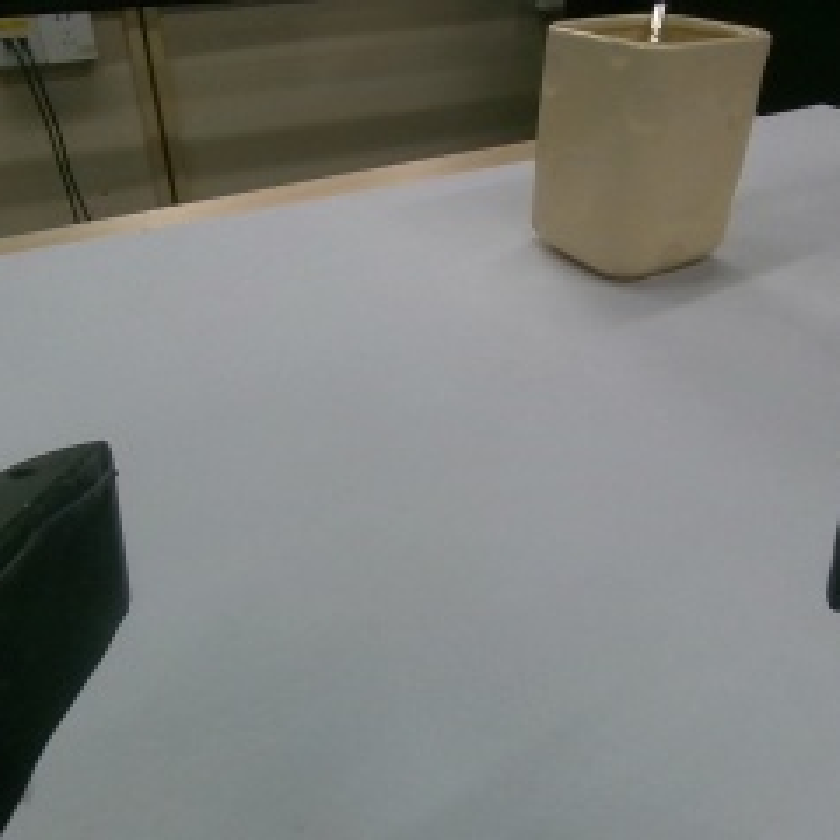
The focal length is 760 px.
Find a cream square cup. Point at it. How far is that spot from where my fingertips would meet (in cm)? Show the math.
Where the fingertips would meet: at (468, 471), depth ≈ 11.4 cm
Cream square cup: at (645, 103), depth ≈ 32.2 cm
Forward = object depth - fingertip depth = 32.2 - 11.4 = 20.8 cm
Right of the fingertips ≈ 9.3 cm
Down from the fingertips ≈ -14.3 cm
Distance = √(forward² + right² + down²) = √(20.8² + 9.3² + (-14.3)²) = 26.9 cm
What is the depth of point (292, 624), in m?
0.207
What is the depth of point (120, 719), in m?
0.184
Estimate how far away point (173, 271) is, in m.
0.390
